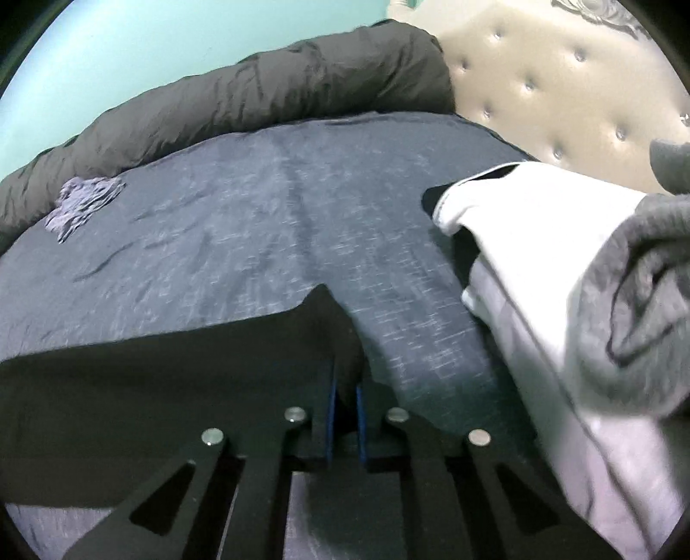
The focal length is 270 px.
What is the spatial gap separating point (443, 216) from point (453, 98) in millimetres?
545

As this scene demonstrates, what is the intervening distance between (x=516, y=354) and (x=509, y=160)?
41.8 centimetres

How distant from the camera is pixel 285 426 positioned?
0.070 meters

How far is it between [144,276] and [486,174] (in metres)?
0.337

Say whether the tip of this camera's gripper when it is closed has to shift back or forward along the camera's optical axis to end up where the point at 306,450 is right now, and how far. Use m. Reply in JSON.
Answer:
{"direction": "back", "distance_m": 0.066}

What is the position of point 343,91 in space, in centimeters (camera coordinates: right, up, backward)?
(-0.3, 43.1, -44.0)

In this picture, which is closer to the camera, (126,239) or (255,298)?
(255,298)

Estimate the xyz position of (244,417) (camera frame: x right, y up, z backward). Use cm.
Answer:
(-5.3, -6.5, -12.2)

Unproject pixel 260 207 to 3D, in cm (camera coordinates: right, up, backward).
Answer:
(-9.9, 10.2, -28.8)

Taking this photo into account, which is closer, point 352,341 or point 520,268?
point 520,268

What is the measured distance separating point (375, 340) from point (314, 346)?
0.167 ft

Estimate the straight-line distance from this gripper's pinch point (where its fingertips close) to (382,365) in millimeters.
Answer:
46

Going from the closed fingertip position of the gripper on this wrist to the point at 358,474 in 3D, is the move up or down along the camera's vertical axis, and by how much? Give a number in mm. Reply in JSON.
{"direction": "down", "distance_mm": 63}

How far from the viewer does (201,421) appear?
4.75 inches

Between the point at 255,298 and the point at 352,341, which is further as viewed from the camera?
the point at 255,298

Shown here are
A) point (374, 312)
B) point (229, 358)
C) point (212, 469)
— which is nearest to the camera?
point (212, 469)

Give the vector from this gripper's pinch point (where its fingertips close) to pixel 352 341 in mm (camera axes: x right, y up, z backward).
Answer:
(3, 10, -20)

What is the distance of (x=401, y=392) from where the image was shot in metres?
0.155

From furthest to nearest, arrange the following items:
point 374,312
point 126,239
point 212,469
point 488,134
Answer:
1. point 488,134
2. point 126,239
3. point 374,312
4. point 212,469

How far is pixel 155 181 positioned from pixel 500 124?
0.692 meters

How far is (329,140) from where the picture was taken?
1.358 ft

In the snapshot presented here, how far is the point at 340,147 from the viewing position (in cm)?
38.9

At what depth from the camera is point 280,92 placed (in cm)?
42.3

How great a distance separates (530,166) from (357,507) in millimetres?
258

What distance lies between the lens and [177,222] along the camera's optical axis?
0.280 meters

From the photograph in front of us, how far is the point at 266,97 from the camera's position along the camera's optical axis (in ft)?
1.395

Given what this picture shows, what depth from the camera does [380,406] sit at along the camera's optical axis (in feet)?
0.270
